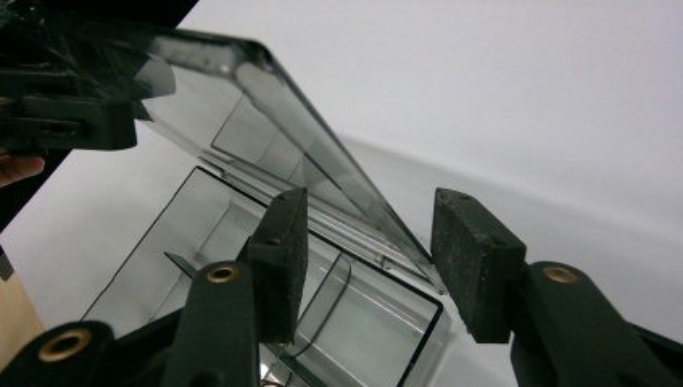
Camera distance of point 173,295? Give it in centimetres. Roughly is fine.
25

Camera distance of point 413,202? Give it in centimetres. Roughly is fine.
21

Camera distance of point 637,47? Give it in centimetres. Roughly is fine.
20

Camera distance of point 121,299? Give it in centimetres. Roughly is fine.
22

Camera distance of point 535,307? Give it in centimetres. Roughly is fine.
6

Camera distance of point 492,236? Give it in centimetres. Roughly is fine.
7

